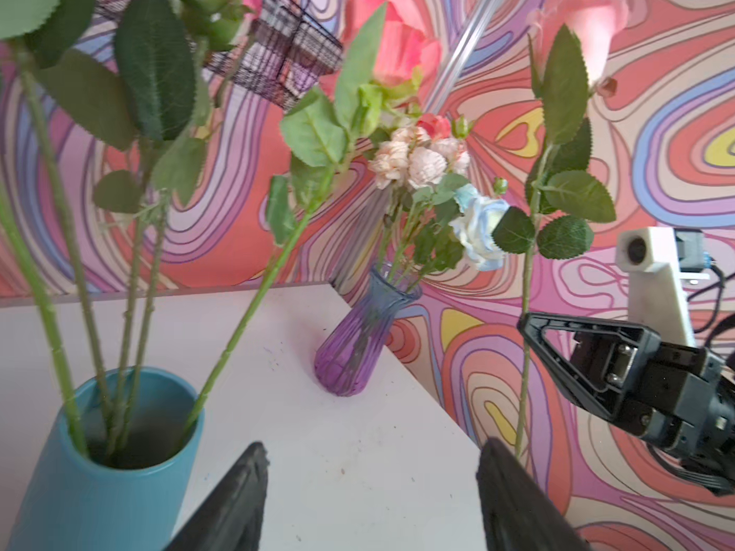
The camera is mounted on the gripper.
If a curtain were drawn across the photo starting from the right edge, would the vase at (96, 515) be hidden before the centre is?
no

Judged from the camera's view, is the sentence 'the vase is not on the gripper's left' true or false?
false

